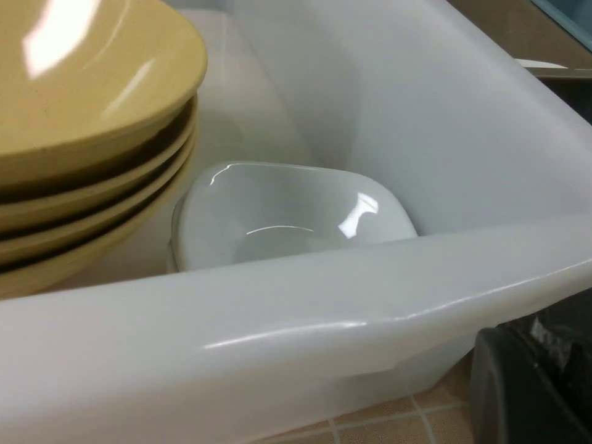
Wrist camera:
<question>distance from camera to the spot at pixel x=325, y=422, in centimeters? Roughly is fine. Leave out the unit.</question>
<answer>28</answer>
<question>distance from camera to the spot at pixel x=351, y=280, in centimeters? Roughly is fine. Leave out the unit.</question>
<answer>16</answer>
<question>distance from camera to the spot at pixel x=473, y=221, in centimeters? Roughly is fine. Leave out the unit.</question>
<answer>29</answer>
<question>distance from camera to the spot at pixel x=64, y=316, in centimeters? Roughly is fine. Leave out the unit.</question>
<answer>13</answer>
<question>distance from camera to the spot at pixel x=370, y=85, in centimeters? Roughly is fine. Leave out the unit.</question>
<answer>37</answer>
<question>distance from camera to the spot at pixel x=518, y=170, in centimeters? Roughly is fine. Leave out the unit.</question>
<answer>26</answer>
